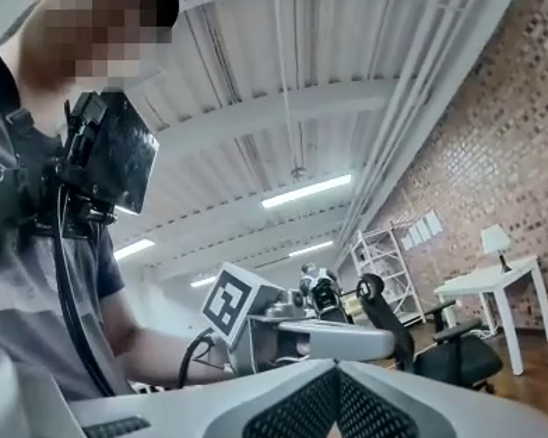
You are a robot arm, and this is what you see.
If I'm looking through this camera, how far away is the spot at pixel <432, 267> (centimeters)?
Around 234.1 centimeters.
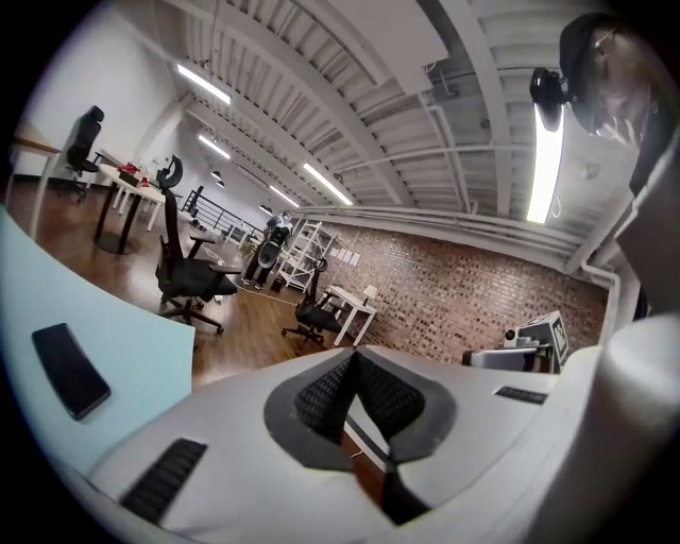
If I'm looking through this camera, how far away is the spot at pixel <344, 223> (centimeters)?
Around 452.4 centimeters.
